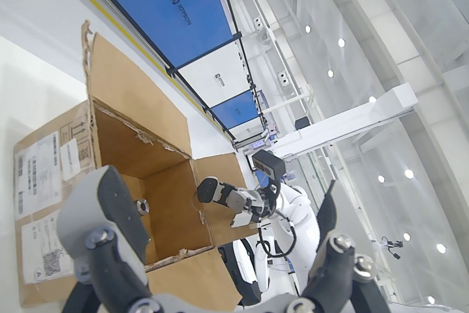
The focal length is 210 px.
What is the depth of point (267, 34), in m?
5.96
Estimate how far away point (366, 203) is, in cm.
574.9
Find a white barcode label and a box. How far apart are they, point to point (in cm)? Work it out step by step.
White barcode label: at (69, 151), depth ≈ 26.9 cm
Box: at (127, 125), depth ≈ 35.4 cm
Offset across the image ≈ 6.4 cm
Depth offset = 35.4 - 26.9 = 8.5 cm
Straight-line distance = √(offset across the image² + depth offset²) = √(6.4² + 8.5²) = 10.6 cm
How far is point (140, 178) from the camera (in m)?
0.57
